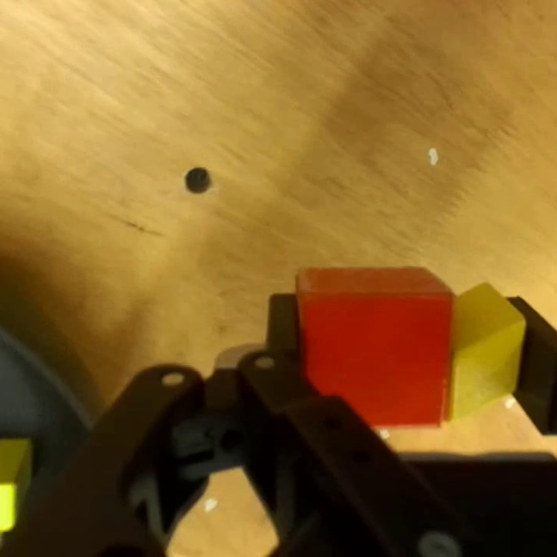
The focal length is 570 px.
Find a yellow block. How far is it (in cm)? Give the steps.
Position in the image: (487, 327)
Endpoints: (485, 403), (491, 286)
Apparent size = √((491 − 485)² + (403 − 286)²) = 117 px
Actual size ≈ 3.3 cm
Depth = focal length × actual size ÷ apparent size = 570 × 3.3 ÷ 117 = 16.1 cm
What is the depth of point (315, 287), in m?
0.145
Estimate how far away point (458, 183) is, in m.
0.217
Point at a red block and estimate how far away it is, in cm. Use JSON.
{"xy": [374, 310], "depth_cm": 13.9}
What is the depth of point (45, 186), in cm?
19.1
